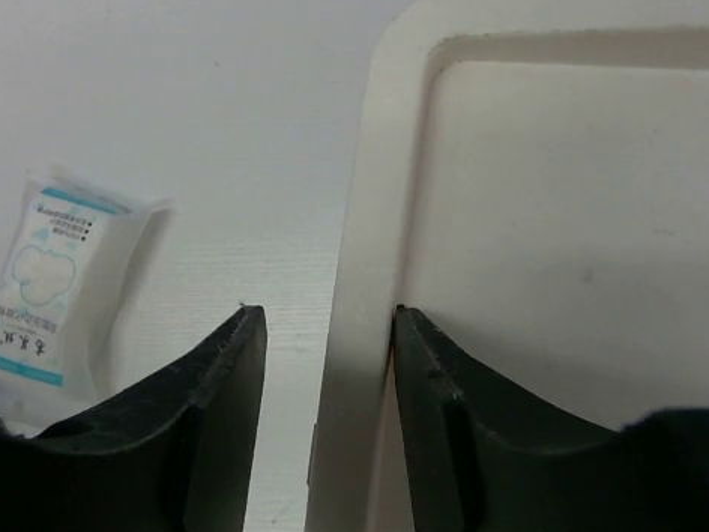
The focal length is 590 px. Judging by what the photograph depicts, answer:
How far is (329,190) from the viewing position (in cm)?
40.1

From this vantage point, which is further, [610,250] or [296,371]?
[296,371]

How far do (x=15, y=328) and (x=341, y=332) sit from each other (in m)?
0.312

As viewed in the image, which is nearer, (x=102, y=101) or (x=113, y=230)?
(x=113, y=230)

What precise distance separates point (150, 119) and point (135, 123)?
1.2cm

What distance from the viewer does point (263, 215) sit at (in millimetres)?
405

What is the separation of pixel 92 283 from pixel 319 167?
16.9 centimetres

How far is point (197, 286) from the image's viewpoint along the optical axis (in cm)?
40.5

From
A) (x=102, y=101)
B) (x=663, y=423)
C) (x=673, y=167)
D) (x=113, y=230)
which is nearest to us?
(x=663, y=423)

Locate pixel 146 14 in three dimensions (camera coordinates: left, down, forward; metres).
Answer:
(0.158, -0.191, 0.432)

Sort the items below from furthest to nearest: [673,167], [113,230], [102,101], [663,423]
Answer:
[102,101]
[113,230]
[673,167]
[663,423]

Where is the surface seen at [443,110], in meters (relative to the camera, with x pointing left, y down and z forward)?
(-0.025, -0.043, 0.164)

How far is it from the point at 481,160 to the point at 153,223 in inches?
12.16

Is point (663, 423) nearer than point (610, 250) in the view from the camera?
Yes

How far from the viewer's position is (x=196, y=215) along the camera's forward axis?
410 mm

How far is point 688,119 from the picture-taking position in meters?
0.146

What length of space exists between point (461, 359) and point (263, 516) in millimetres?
326

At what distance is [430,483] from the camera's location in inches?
3.59

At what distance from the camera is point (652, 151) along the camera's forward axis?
148mm

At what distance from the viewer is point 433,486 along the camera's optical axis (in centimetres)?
8.8

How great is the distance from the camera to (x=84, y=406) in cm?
39.1

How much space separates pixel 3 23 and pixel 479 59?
1.458ft

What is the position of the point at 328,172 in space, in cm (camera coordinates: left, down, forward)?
(1.8, -6.4, 40.2)
